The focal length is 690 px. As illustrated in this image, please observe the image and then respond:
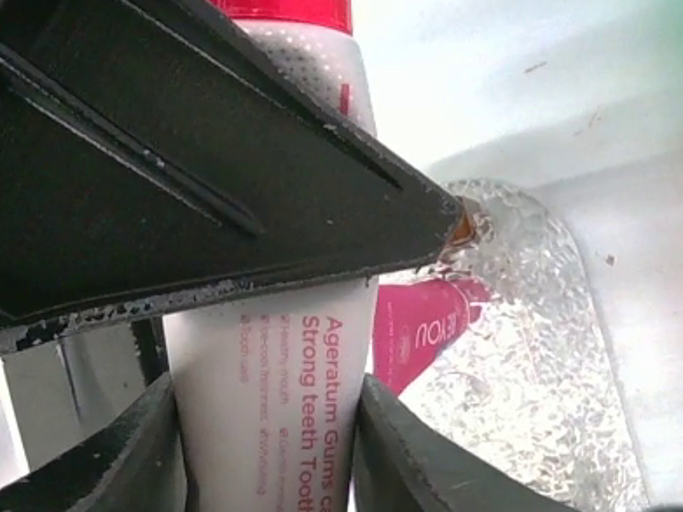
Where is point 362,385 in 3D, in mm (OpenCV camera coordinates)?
(4, 24, 128)

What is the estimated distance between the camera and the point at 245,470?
0.392 ft

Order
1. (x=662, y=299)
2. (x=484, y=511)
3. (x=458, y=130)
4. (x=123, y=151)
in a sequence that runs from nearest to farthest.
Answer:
(x=484, y=511), (x=123, y=151), (x=662, y=299), (x=458, y=130)

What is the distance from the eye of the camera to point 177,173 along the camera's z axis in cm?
10.6

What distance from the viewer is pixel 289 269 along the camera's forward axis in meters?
0.11

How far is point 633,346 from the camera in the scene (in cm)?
35.4

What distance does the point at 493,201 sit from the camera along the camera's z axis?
0.37 m

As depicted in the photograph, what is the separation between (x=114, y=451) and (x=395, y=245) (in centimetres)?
5.9

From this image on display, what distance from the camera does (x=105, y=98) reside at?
0.335 ft

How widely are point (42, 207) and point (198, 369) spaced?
0.127 ft

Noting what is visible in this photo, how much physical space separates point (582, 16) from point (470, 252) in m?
0.13

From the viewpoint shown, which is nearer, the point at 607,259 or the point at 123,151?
the point at 123,151

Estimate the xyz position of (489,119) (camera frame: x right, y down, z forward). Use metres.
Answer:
(0.077, -0.071, 0.372)

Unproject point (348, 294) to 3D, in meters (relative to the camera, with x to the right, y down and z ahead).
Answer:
(0.001, 0.007, 0.123)

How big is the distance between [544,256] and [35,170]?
305mm

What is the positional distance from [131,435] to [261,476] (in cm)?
3.0

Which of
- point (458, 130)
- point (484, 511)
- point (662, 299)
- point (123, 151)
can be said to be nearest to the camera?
point (484, 511)

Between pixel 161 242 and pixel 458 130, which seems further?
pixel 458 130

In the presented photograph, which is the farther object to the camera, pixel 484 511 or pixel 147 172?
pixel 147 172

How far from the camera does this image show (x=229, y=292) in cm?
11.1

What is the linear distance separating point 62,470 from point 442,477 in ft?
0.16

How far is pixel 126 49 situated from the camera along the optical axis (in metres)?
0.10

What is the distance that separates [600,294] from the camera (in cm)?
35.8
